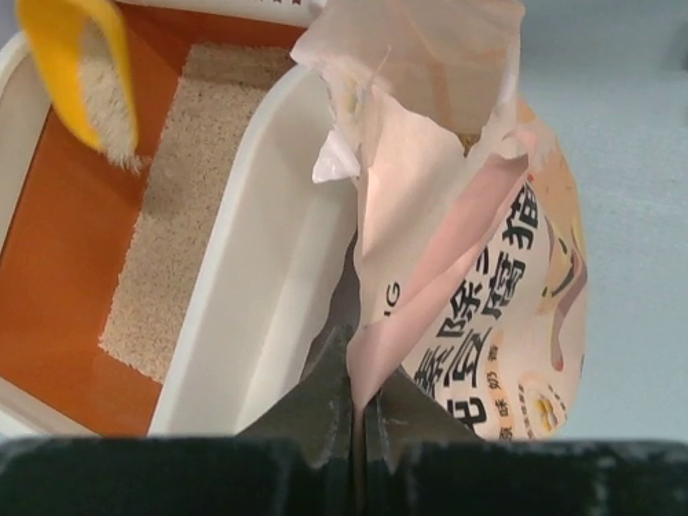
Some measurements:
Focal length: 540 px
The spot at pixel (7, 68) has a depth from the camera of 38 cm.
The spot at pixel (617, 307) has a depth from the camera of 36 cm.
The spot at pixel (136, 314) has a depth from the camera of 50 cm.
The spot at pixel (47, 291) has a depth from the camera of 47 cm.
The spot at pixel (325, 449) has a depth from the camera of 7 cm.
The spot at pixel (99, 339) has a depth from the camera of 51 cm.
